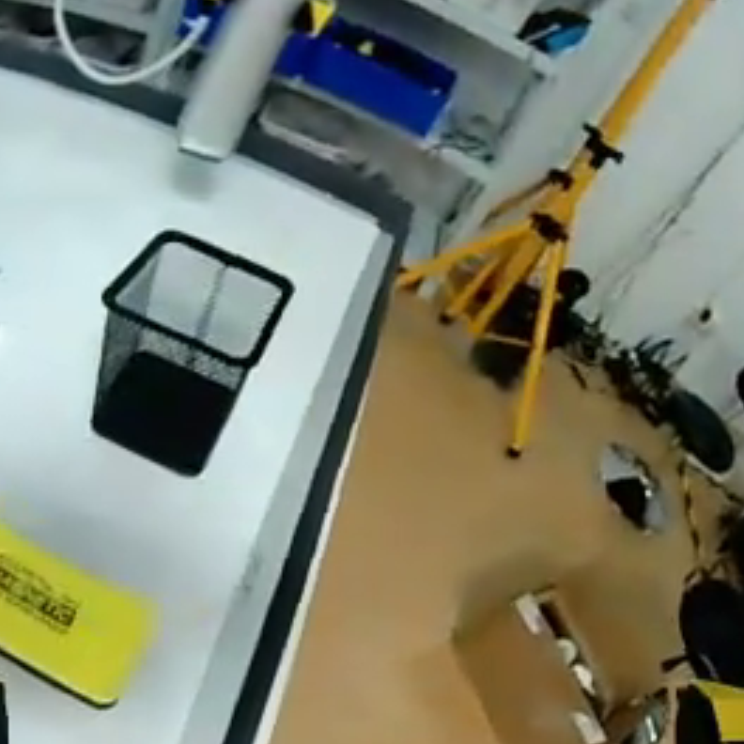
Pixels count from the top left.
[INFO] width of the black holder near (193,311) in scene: 7 centimetres.
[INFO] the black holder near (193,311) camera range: 32 centimetres.
